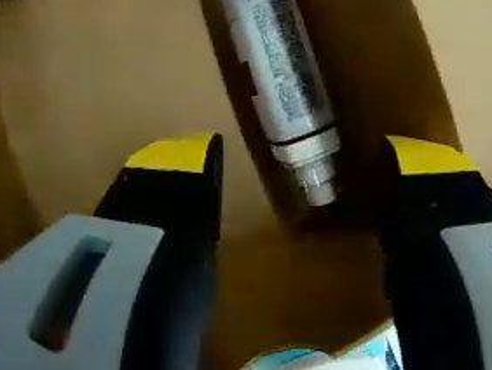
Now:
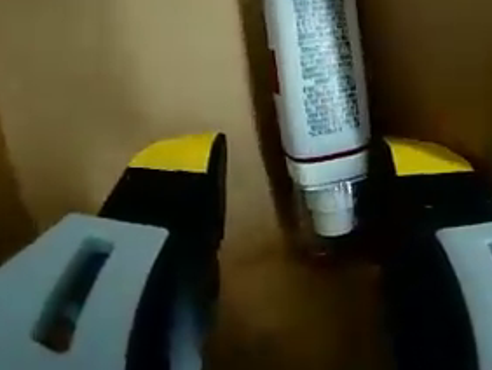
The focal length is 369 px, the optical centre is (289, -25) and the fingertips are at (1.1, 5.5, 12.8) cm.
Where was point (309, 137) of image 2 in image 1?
[287, 122]
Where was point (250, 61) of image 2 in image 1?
[224, 72]
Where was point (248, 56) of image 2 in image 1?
[221, 68]
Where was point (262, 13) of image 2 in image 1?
[230, 35]
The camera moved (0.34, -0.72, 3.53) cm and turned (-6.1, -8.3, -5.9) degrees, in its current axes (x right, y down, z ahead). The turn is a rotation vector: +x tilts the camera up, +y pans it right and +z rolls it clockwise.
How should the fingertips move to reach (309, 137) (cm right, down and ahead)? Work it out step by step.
Match in image 1: (287, 122)
Lens distortion: significant, but it mostly cancels in the depth
Corrected for the turn = (287, 122) rotated by (6.1, 8.3, 5.9) degrees = (327, 81)
Parallax in y = 81 − 137 = -56 px
Pixels from centre = 81 − (-25) = 106 px
Depth = (focal length × move down − pixels from centre × move ahead) / parallax = (369 × (-0.72) − 106 × 3.53) / (-56) = (-265.68 − 374.18) / (-56) = -639.86 / (-56) = 11.4 cm
Right of the camera ≈ 0.7 cm
Down from the camera ≈ 5.4 cm
From the fingertips = (right, down, depth) − fingertips = (0.7, 5.4, 11.4) − (1.1, 5.5, 12.8) = (-0.4, -0.1, -1.4) cm
Between the fingers? yes
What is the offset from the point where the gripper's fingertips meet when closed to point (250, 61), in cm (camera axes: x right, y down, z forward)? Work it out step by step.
Match in image 1: (224, 72)
Lens distortion: small
Corrected for the turn = (224, 72) rotated by (6.1, 8.3, 5.9) degrees = (272, 26)
Parallax in y = 26 − 61 = -35 px
Pixels from centre = 26 − (-25) = 51 px
Depth = (focal length × move down − pixels from centre × move ahead) / parallax = (369 × (-0.72) − 51 × 3.53) / (-35) = (-265.68 − 180.03) / (-35) = -445.71 / (-35) = 12.7 cm
Right of the camera ≈ -1.4 cm
Down from the camera ≈ 3.1 cm
From the fingertips = (right, down, depth) − fingertips = (-1.4, 3.1, 12.7) − (1.1, 5.5, 12.8) = (-2.5, -2.4, -0.1) cm
Between the fingers? no
